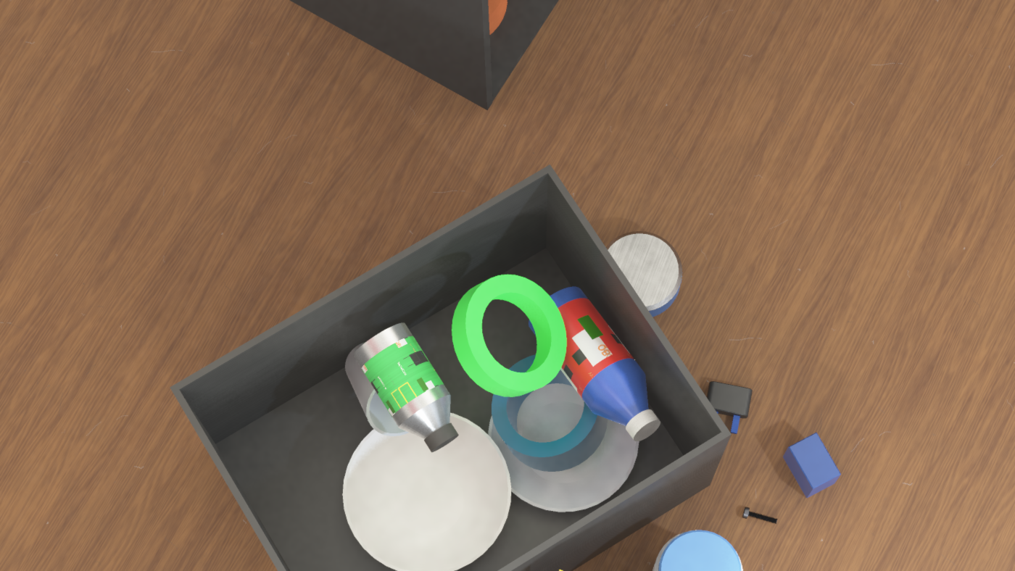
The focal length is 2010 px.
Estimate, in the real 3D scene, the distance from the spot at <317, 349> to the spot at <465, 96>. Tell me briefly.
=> It comes to 0.35 m.
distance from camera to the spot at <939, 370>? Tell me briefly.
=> Around 2.02 m.
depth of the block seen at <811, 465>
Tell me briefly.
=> Approximately 1.94 m.
